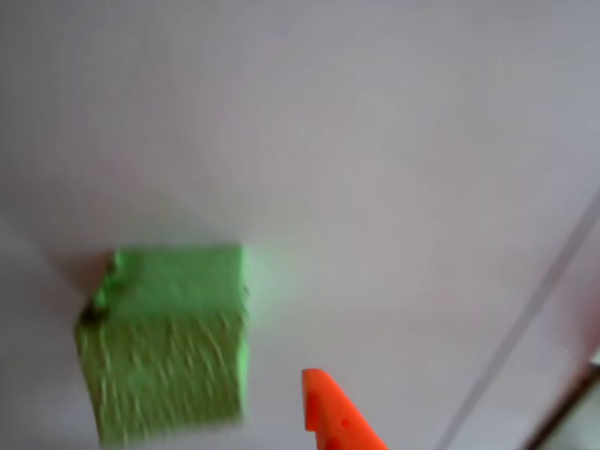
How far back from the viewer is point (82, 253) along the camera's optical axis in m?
0.096

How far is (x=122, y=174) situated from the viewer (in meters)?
0.087

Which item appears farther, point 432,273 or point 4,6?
point 432,273

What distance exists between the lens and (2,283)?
96mm

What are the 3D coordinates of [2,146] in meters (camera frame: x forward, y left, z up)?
(0.080, 0.068, 0.018)

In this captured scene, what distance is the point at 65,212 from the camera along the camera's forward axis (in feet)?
0.293

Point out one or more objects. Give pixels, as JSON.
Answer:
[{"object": "green colored block", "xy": [167, 336]}]

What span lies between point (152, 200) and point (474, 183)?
9.0cm

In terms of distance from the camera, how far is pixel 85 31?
0.238 feet

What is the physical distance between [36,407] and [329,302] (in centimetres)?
10.7

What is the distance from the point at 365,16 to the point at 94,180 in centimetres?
7.4

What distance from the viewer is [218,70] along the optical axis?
0.080 metres

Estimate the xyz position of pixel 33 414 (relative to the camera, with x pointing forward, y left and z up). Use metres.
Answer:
(0.120, 0.093, -0.066)

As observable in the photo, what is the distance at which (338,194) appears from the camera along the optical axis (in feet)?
0.327

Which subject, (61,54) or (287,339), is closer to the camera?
(61,54)

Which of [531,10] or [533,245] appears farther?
[533,245]

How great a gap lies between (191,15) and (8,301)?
9.2 cm

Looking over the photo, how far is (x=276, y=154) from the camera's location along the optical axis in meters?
0.091
